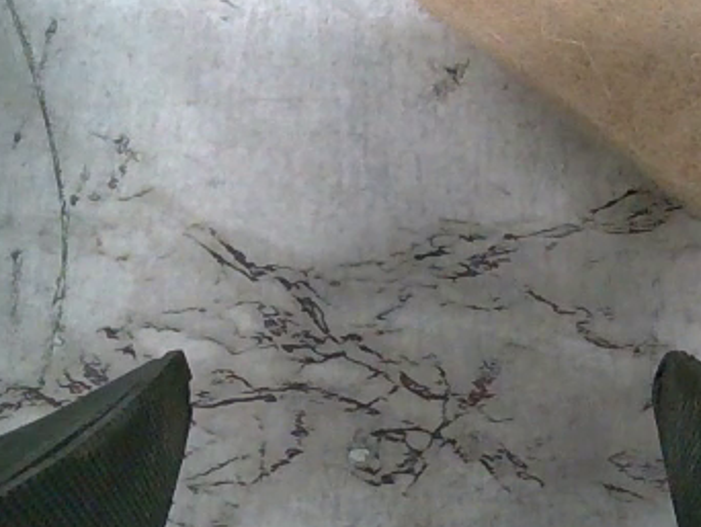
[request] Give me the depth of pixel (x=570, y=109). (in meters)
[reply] 0.176 meters.
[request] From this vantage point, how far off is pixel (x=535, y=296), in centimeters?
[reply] 18.4 centimeters.
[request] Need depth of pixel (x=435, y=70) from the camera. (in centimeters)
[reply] 20.1 centimeters.
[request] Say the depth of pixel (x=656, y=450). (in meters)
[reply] 0.173 meters.
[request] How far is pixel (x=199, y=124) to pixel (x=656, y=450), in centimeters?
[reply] 13.2 centimeters.
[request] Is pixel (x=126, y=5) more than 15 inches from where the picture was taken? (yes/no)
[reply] No.
